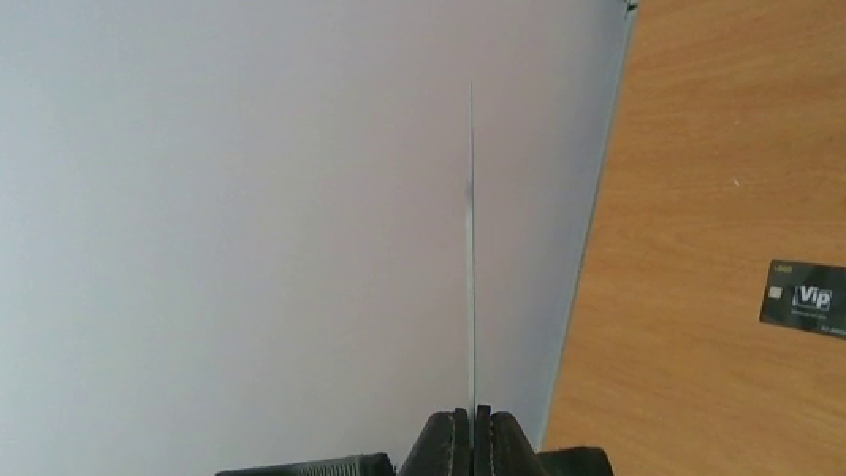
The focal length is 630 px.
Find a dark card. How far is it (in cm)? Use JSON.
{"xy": [811, 299], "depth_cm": 48.3}
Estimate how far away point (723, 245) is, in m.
0.571
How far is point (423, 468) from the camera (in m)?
0.073
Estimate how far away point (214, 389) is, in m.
0.627
